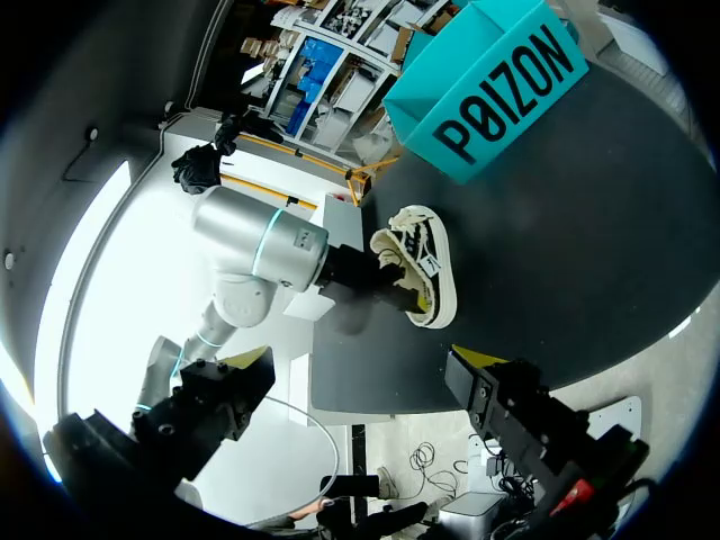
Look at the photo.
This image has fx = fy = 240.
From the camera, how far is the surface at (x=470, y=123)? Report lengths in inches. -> ~11.7 in.
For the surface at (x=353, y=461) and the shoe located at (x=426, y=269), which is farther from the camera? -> The surface at (x=353, y=461).
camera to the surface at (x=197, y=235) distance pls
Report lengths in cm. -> ~24.8 cm.
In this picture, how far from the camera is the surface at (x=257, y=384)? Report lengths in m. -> ~0.089 m.
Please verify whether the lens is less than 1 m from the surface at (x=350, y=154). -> No.
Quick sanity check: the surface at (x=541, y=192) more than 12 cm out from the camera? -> Yes.
